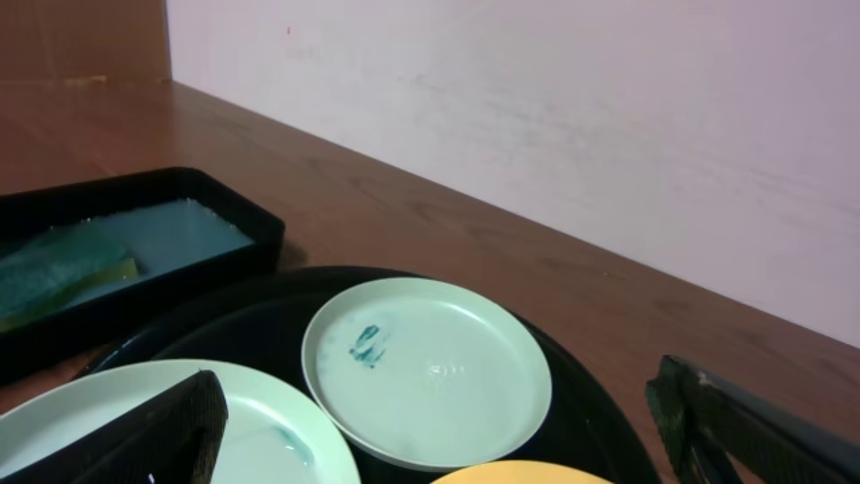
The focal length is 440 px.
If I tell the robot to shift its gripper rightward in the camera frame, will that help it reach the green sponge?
no

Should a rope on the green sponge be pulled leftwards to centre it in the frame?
no

